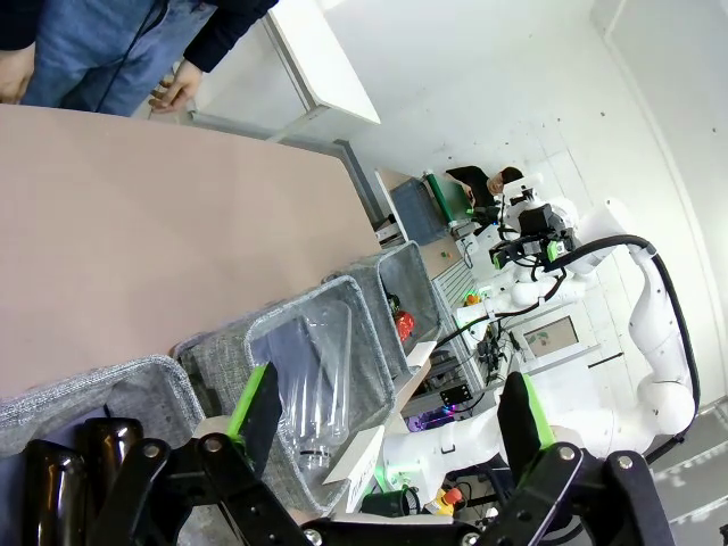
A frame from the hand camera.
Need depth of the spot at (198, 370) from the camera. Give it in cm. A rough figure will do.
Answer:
Roughly 40 cm from the viewpoint.
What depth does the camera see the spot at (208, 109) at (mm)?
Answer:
Looks like 2088 mm.
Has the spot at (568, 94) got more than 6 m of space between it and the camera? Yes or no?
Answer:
no
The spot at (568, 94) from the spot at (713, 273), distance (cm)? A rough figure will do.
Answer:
My estimate is 199 cm.
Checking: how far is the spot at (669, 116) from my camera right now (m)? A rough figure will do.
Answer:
It's roughly 2.52 m from the lens.
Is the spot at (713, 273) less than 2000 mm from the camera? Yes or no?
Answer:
no
